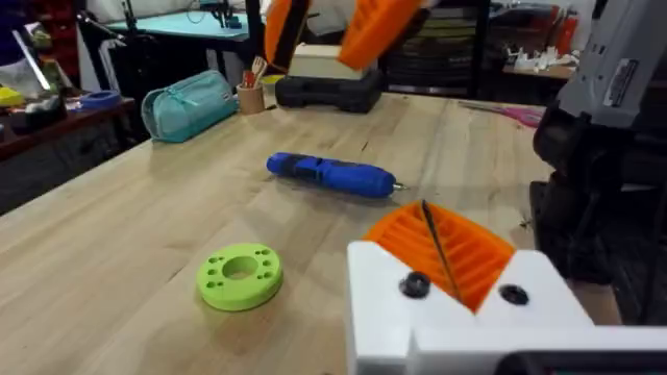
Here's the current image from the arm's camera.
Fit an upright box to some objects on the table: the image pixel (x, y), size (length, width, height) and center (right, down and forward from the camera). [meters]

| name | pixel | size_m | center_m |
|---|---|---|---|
| green plastic ring | [237, 276] | [0.084, 0.080, 0.020] | [-0.099, 0.098, 0.406] |

